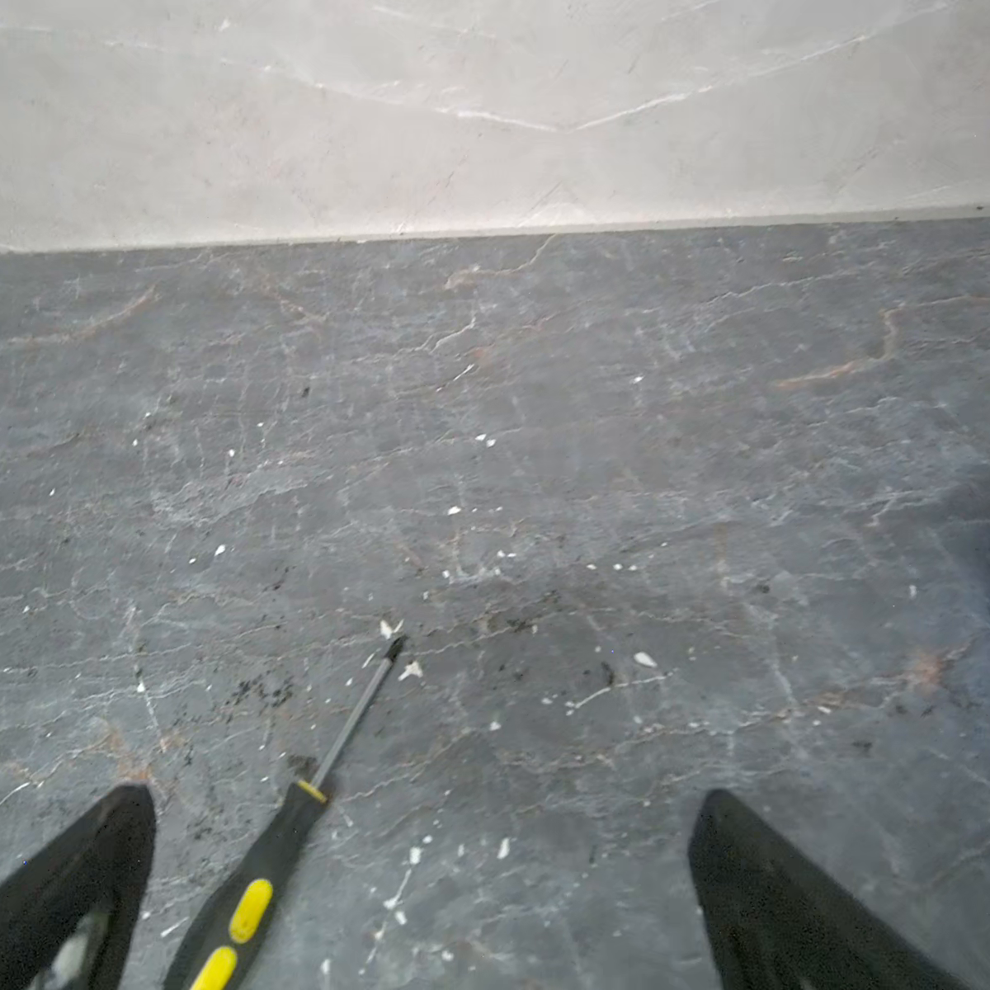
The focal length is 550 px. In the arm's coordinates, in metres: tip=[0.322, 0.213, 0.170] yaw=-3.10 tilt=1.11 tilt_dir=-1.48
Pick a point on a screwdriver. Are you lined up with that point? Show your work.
Screwdriver: at (218, 950)
Going straight down, the gripper lands at: (469, 881)
Offset right in the image: about -0.093 m
Offset up in the image: about -0.019 m
Image right, in the arm's axes = (cos(yaw), sin(yaw)) = (cos(-3.10), sin(-3.10)) = (-0.999, -0.042)
Image up, in the arm's axes = (-sin(yaw), cos(yaw)) = (0.042, -0.999)
Move = offset right * image right + offset up * image up = -0.093 * (-0.999, -0.042) + (-0.019) * (0.042, -0.999) = (0.092, 0.023) m
Goal = tip + move = (0.322, 0.213) + (0.092, 0.023) = (0.414, 0.236) m
Length of the move = sqrt(0.092^2 + 0.023^2) = 0.095 m
Lined up (within 0.02 m)? 0.095 >= 0.02, so no
